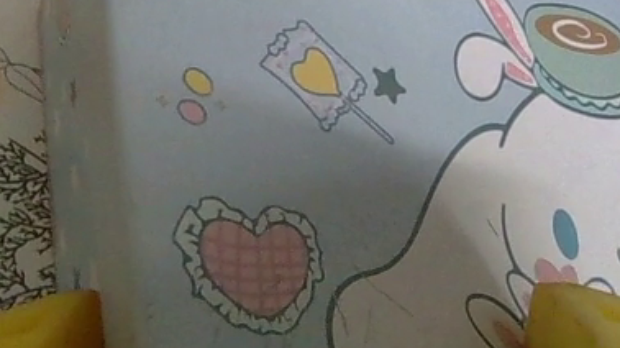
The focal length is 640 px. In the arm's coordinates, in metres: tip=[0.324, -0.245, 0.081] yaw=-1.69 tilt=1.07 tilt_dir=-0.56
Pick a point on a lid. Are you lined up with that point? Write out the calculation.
Lid: pixel (433, 22)
Spot straight below the gripper: (319, 321)
Gap right in the image ~ 0.012 m
Gap up in the image ~ 0.048 m
Image right, in the arm's axes = (cos(yaw), sin(yaw)) = (cos(-1.69), sin(-1.69)) = (-0.119, -0.993)
Image up, in the arm's axes = (-sin(yaw), cos(yaw)) = (0.993, -0.119)
Move = gap right * image right + gap up * image up = 0.012 * (-0.119, -0.993) + 0.048 * (0.993, -0.119) = (0.046, -0.018) m
Target = tip + move = (0.324, -0.245) + (0.046, -0.018) = (0.370, -0.263) m
Distance to move = sqrt(0.046**2 + (-0.018)**2) = 0.049 m
Lined up (within 0.02 m)? 0.049 >= 0.02, so no
